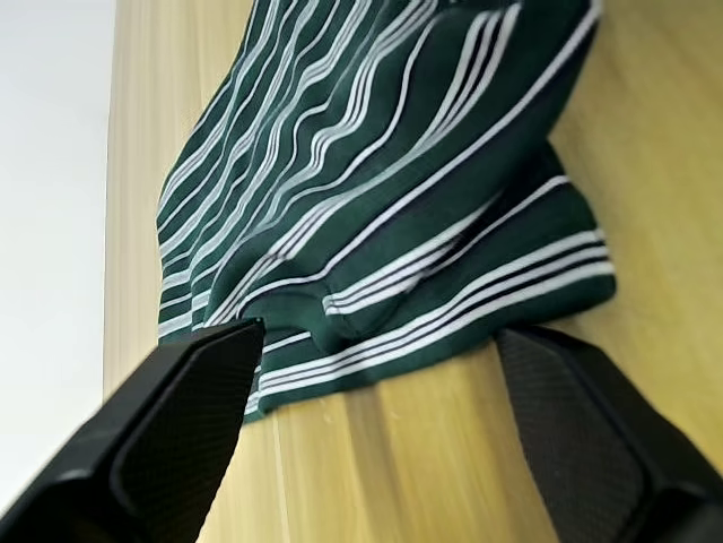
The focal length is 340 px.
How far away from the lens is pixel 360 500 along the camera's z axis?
0.132m

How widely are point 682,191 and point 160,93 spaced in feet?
1.608

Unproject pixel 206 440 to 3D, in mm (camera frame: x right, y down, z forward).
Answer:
(-33, 30, 70)

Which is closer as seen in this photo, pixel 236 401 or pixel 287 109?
pixel 236 401

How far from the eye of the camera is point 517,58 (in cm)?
9.8

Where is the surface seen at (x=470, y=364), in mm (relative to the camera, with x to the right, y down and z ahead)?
(31, 22, 105)

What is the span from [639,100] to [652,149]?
0.53 inches

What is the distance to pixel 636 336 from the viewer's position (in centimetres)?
8.1

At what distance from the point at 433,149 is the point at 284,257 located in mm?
83

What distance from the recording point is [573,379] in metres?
0.061

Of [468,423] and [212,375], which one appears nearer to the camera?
[212,375]

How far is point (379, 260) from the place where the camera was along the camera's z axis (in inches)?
4.72

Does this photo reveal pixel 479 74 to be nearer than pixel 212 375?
No

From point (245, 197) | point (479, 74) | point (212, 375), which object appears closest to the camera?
point (212, 375)

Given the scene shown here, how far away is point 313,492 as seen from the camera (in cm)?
15.2

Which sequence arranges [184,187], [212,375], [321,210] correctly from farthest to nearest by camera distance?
[184,187] > [321,210] > [212,375]

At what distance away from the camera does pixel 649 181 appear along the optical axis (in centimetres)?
8.2

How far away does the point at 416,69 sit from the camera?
0.117 m

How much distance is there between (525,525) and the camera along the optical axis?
0.092 metres

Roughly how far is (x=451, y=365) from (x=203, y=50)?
349 millimetres

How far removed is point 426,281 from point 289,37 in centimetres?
17.7

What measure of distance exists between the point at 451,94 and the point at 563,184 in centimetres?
4.7

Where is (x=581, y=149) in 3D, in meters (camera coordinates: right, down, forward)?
(0.057, -0.038, 0.092)
